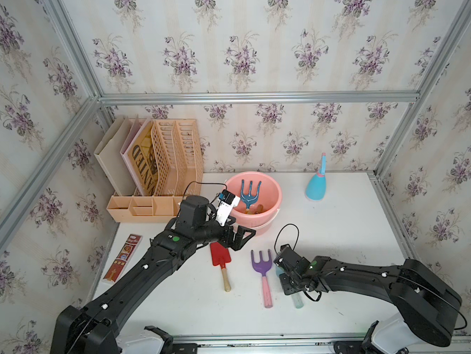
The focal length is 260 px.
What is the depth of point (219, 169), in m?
1.259
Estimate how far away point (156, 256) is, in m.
0.530
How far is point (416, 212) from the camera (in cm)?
104.9
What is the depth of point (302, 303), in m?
0.839
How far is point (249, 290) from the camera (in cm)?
87.5
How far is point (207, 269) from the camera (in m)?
0.931
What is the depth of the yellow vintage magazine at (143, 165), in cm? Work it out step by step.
Physical span ≈ 22.6 cm
Opposite edges: (139, 136), (147, 194)
Span in the image = sqrt((147 - 139)^2 + (194 - 136)^2) = 59 px
Depth = focal length * physical span / span in the image = 260 * 22.6 / 59 = 99.6 cm
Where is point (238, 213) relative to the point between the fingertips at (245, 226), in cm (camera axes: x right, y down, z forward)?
-2.6, -3.3, 8.7
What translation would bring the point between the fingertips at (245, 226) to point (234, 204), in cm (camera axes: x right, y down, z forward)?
-2.9, -6.7, -7.7
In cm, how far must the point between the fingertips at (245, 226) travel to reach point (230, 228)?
11.0
